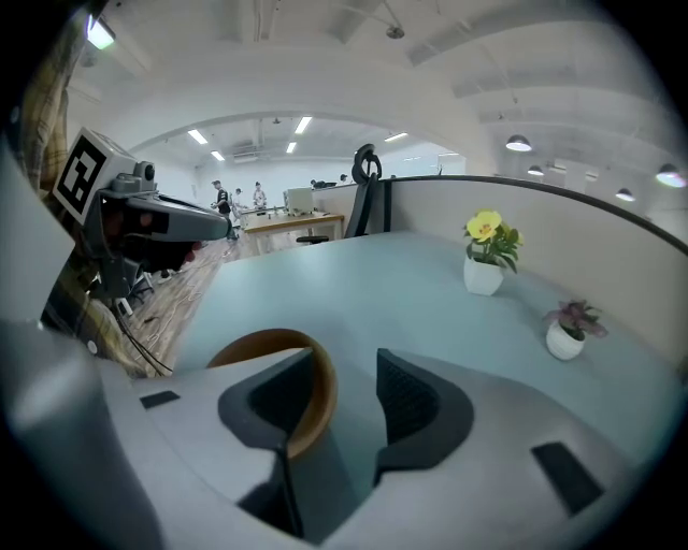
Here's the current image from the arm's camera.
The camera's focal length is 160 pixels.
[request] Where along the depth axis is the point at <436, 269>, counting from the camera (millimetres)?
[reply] Roughly 365 millimetres.
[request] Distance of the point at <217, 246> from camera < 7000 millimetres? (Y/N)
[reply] Y.
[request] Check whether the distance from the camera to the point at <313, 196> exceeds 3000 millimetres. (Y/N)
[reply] N.
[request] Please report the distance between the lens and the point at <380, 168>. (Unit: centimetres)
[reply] Roughly 73.0 centimetres.
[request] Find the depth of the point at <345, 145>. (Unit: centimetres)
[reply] Roughly 447.5 centimetres.
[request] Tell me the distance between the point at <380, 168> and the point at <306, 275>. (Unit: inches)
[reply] Roughly 27.5 inches.
